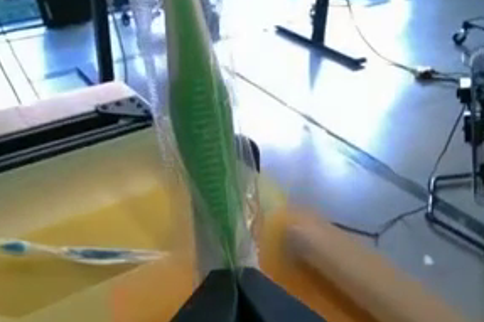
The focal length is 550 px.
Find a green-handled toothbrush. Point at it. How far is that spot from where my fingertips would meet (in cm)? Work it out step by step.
Where the fingertips would meet: pixel (243, 286), depth ≈ 10.9 cm
Green-handled toothbrush: pixel (199, 107), depth ≈ 10.7 cm
Forward = object depth − fingertip depth = 10.7 − 10.9 = -0.2 cm
Right of the fingertips ≈ -0.9 cm
Down from the fingertips ≈ -3.5 cm
Straight-line distance = √(forward² + right² + down²) = √((-0.2)² + (-0.9)² + (-3.5)²) = 3.6 cm
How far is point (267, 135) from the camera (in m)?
2.44
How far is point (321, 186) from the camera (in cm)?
210.4
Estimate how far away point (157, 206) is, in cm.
57.0
